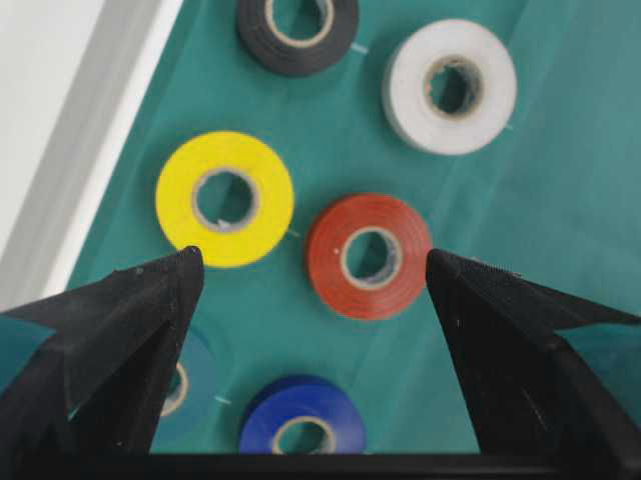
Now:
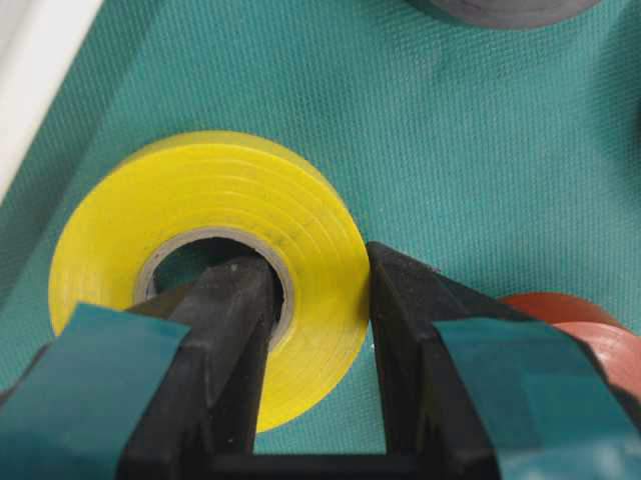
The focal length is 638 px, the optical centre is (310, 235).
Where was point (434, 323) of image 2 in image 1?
on the gripper
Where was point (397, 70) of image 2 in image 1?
[269, 108]
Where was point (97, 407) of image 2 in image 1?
on the gripper
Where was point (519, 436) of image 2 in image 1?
on the gripper
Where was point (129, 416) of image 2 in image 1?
on the gripper
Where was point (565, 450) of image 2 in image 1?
on the gripper
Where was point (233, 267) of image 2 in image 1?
on the gripper
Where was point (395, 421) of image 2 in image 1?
on the gripper
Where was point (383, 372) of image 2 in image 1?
on the gripper
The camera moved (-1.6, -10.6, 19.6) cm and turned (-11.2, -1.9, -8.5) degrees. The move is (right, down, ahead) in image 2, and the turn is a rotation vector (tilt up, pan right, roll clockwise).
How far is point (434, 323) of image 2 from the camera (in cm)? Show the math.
Same point in image 1: it moves with the camera, so can't triangulate
Depth ≈ 9.4 cm
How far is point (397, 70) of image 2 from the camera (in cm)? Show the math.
Same point in image 1: (269, 108)
Lens distortion: small
Without the rotation = (269, 108) rotated by (11.2, 1.9, 8.5) degrees = (318, -32)
Shift in y = -32 − 70 = -102 px
Pixels from centre = -32 − 235 = -267 px
Depth = (focal length × move down − pixels from centre × move ahead) ÷ shift = (638 × (-10.6) − (-267) × 19.6) ÷ (-102) = (-6762.8 − (-5233.2)) ÷ (-102) = -1529.6 ÷ (-102) = 15.0 cm
